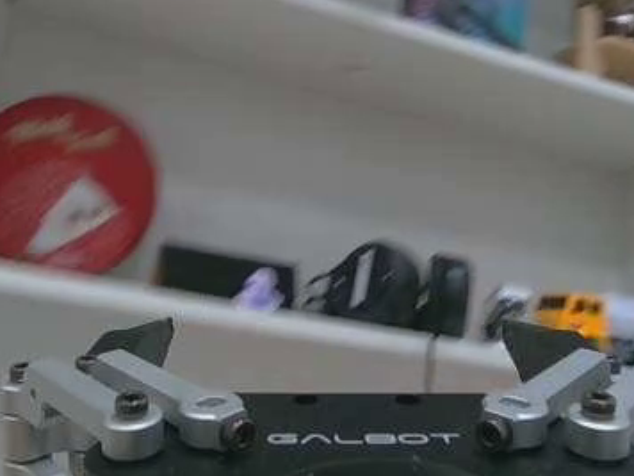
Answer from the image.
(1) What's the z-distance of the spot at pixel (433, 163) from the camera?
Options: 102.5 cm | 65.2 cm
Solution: 102.5 cm
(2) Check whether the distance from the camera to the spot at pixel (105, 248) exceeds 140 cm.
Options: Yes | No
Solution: No
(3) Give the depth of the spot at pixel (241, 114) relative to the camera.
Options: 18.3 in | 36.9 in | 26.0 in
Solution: 36.9 in
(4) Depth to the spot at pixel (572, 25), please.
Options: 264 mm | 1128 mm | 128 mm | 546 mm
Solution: 1128 mm
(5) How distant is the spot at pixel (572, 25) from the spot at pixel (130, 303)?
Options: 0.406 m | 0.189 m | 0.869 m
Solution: 0.869 m
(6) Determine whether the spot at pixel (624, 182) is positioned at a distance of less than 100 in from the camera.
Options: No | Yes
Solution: Yes
